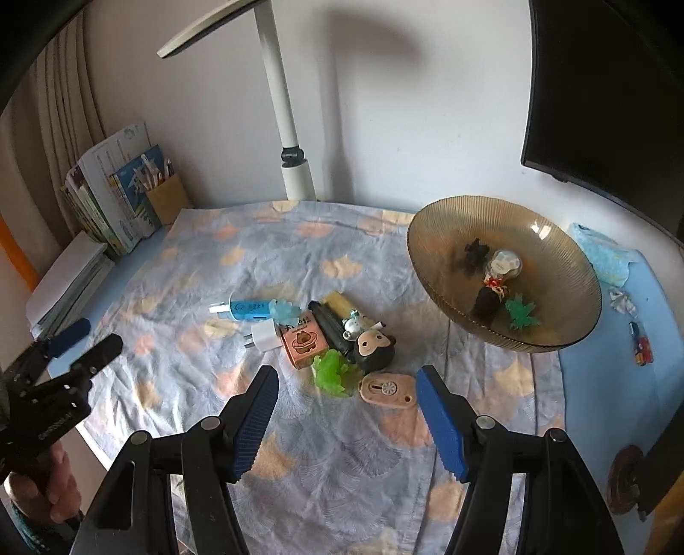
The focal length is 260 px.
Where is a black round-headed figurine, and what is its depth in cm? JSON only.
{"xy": [374, 347], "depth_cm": 23.7}
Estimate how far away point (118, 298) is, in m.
0.382
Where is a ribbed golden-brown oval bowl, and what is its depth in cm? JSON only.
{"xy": [559, 280], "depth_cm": 27.3}
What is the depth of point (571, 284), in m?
0.250
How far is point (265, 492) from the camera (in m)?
0.184
